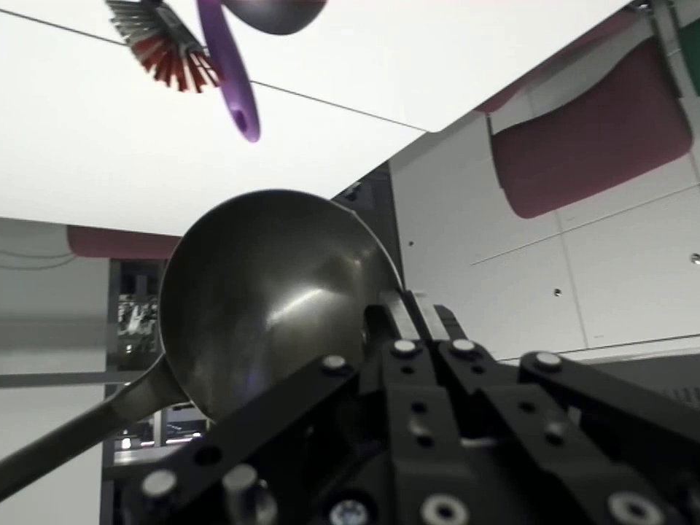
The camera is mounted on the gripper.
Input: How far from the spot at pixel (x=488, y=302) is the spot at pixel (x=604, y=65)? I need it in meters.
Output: 0.86 metres
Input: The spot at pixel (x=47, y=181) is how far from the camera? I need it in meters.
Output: 1.00 metres
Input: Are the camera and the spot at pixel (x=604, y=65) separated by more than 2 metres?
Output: no
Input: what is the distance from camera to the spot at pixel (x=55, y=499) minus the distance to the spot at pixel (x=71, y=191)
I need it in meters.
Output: 0.22 metres
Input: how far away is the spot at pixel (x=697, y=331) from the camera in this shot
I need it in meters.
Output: 1.34 metres
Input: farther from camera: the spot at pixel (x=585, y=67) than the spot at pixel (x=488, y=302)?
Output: no
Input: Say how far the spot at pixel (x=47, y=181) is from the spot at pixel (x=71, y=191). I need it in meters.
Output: 0.06 metres
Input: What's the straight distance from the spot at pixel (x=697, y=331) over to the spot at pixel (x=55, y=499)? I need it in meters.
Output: 1.72 metres
